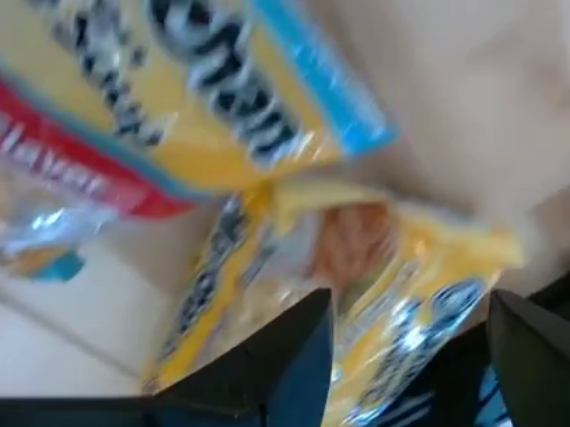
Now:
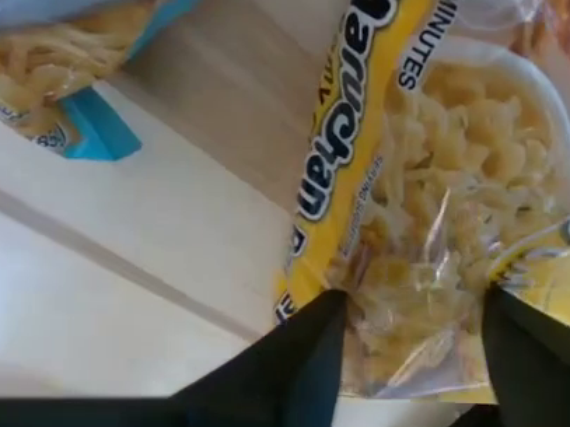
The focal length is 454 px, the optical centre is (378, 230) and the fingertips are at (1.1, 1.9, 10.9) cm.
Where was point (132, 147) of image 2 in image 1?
[75, 272]
